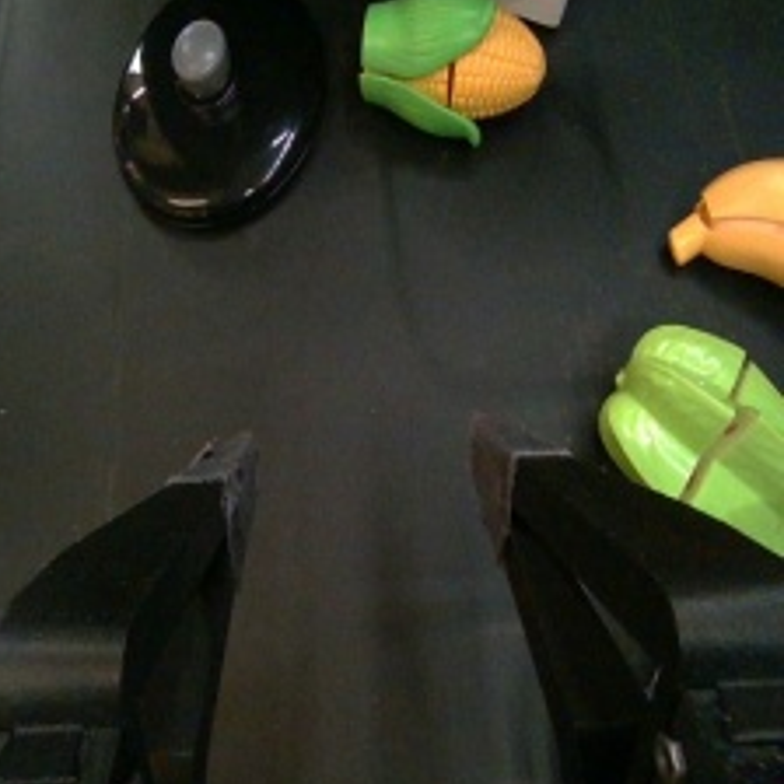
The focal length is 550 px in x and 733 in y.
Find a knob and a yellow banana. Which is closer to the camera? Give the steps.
Knob: at (201, 54), depth ≈ 25.8 cm
Yellow banana: at (733, 218), depth ≈ 21.0 cm
Comparison: 21.0 < 25.8
Answer: yellow banana
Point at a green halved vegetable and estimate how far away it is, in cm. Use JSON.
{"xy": [701, 439], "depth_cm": 18.0}
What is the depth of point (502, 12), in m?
0.233
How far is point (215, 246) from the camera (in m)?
0.269
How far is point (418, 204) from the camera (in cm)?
25.7
